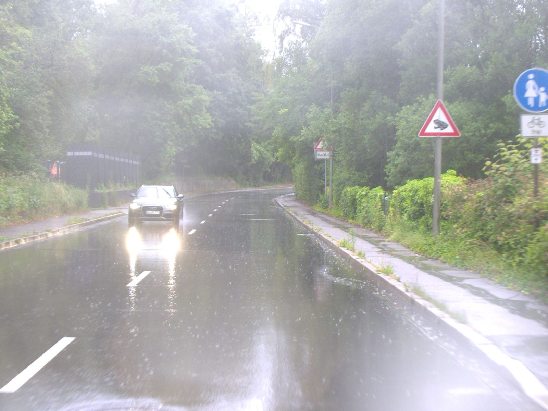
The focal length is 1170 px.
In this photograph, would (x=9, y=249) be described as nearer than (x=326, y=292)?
Yes

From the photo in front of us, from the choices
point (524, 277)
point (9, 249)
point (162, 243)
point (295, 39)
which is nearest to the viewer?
point (524, 277)

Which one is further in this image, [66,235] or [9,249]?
[66,235]

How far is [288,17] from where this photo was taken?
220ft

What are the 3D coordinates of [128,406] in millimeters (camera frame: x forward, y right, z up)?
(8209, -1018, -1399)

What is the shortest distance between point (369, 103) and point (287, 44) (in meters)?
24.2

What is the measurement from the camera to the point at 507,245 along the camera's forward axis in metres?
19.6

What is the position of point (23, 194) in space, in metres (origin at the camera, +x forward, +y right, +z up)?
(36.70, -7.84, 0.35)

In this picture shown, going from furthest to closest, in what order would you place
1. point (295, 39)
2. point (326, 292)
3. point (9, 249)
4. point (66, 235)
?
1. point (295, 39)
2. point (326, 292)
3. point (66, 235)
4. point (9, 249)

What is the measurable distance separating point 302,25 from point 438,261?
148 ft

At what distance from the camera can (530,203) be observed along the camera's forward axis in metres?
16.5

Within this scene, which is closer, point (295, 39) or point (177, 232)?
point (177, 232)

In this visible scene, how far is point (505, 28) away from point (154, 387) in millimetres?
32211

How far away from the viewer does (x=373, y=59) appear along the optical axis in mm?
46343

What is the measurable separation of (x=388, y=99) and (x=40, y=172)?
1475cm

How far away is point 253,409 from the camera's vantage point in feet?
26.3

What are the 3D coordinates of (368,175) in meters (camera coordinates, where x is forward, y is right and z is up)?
(47.72, 3.84, 1.23)

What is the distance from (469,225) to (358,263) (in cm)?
249

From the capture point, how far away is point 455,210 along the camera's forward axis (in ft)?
79.6

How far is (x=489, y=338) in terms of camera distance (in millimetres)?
11160

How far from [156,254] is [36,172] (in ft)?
26.2

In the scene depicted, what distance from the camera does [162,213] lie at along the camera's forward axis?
4330 centimetres

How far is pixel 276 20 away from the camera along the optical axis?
6718 cm
